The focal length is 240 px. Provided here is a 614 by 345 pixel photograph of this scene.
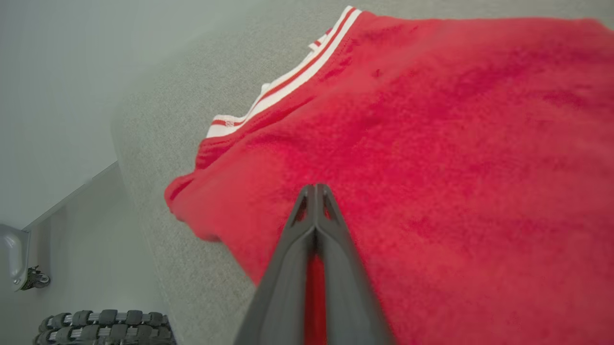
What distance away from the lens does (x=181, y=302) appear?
0.143 meters

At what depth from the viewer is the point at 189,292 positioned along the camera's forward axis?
0.472 feet

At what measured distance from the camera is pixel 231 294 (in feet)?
0.436

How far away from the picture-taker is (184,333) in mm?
134

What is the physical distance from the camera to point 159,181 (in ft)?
0.622
